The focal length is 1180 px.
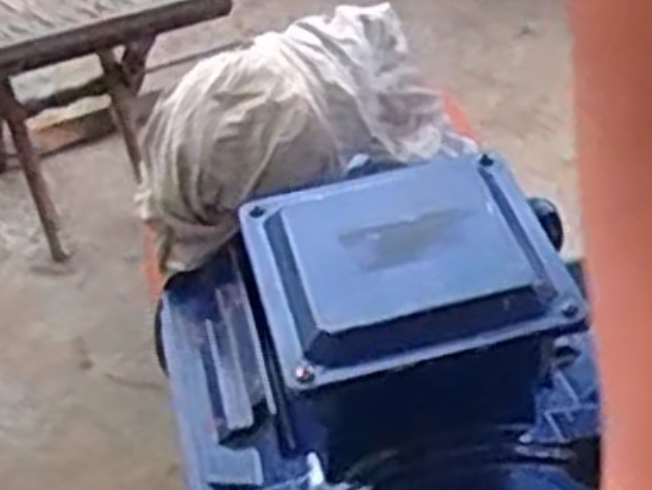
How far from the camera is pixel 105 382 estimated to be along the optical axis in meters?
1.132

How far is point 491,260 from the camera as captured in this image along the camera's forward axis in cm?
64.3

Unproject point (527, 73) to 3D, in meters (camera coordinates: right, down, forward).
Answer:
(0.241, -0.205, 1.408)

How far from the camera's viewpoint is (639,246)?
0.981 feet

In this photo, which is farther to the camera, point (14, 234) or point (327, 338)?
point (14, 234)

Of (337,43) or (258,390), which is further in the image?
(337,43)

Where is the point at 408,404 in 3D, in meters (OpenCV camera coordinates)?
(0.048, 0.091, 0.679)

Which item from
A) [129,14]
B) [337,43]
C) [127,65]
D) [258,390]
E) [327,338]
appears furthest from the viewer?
[127,65]

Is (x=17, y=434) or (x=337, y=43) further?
(x=17, y=434)

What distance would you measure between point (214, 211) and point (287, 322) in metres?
0.175

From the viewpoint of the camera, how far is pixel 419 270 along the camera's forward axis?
64.5 cm

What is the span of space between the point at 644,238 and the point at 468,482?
398mm

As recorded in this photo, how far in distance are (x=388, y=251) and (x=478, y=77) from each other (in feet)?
2.618

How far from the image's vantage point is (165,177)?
79.3cm

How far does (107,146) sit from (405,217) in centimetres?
70.2

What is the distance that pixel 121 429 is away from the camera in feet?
3.566

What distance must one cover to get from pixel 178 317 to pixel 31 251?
0.470 metres

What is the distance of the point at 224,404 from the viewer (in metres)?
0.755

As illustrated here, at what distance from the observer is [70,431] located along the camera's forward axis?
1.091 m

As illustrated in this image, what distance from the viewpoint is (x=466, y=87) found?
4.609ft

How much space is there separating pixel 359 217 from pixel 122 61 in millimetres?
578

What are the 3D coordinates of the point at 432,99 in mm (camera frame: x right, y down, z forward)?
(74, -102, 823)

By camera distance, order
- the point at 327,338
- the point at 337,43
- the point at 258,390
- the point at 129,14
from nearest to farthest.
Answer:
the point at 327,338 < the point at 258,390 < the point at 337,43 < the point at 129,14
